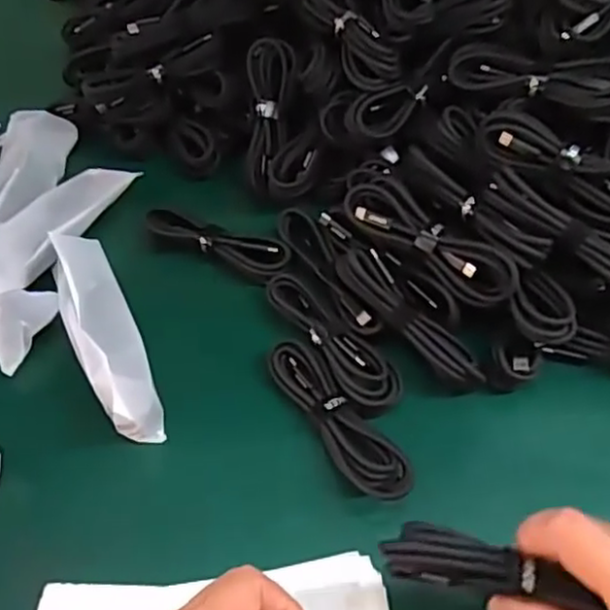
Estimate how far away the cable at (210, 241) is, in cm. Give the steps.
Opposite edges: (146, 224), (289, 263)
Actual size ≈ 10.3 cm
Apparent size = √((289 - 146)² + (263 - 224)²) = 148 px
Focal length ≈ 690 px
Distance from the camera = focal length × actual size / apparent size = 690 × 10.3 / 148 = 48.0 cm
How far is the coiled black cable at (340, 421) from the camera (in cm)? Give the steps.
Opposite edges: (273, 348), (401, 497)
Actual size ≈ 11.5 cm
Apparent size = √((401 - 273)² + (497 - 348)²) = 196 px
Distance from the camera = focal length × actual size / apparent size = 690 × 11.5 / 196 = 40.5 cm
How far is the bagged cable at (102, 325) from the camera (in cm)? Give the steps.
Opposite edges: (64, 234), (147, 443)
Actual size ≈ 14.3 cm
Apparent size = √((147 - 64)² + (443 - 234)²) = 225 px
Distance from the camera = focal length × actual size / apparent size = 690 × 14.3 / 225 = 43.9 cm
